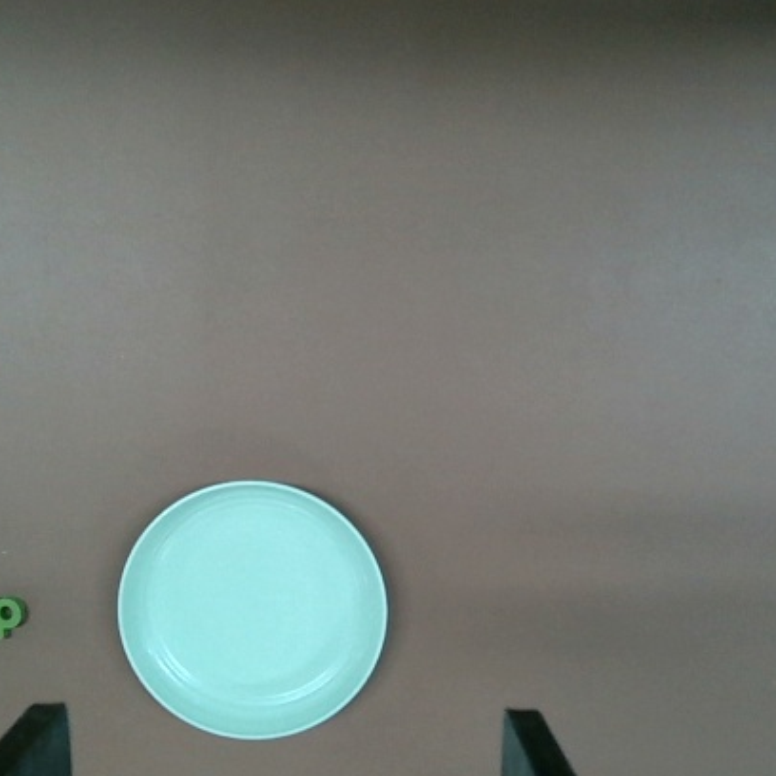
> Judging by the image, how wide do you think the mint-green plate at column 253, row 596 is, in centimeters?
around 19.9cm
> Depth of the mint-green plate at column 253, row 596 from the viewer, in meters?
around 0.562m
